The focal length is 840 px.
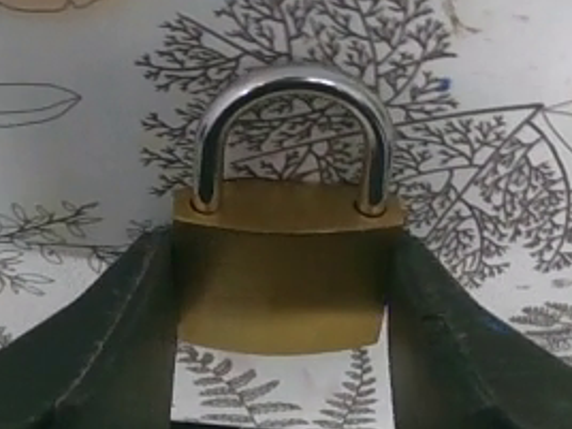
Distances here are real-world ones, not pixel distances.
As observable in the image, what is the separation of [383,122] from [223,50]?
27mm

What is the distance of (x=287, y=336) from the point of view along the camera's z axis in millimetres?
148

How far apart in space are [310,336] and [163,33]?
0.06m

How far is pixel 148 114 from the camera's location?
130 mm

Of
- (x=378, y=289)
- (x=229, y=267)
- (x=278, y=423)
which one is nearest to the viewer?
(x=378, y=289)

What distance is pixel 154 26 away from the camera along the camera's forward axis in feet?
0.39

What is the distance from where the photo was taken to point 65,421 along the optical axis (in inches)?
2.78

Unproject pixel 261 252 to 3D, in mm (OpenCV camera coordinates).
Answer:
(-4, 6, 136)

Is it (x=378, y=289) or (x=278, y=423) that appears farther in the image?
(x=278, y=423)

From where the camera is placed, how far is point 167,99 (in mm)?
128

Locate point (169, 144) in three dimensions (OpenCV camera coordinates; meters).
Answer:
(-0.019, -0.011, 0.134)

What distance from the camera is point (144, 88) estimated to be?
0.414ft

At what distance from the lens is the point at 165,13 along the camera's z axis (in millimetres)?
117

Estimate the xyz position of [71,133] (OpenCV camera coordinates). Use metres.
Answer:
(-0.034, -0.013, 0.132)

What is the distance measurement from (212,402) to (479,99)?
0.09 m

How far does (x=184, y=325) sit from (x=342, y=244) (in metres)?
0.03

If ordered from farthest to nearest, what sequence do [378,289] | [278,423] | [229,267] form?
[278,423]
[229,267]
[378,289]

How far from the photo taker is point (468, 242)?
151mm

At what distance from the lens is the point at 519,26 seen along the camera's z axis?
0.390 feet

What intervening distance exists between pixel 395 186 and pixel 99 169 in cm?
4.9

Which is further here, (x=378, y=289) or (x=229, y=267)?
(x=229, y=267)

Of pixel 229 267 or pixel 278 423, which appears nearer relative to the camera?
pixel 229 267

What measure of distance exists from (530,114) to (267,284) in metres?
0.05
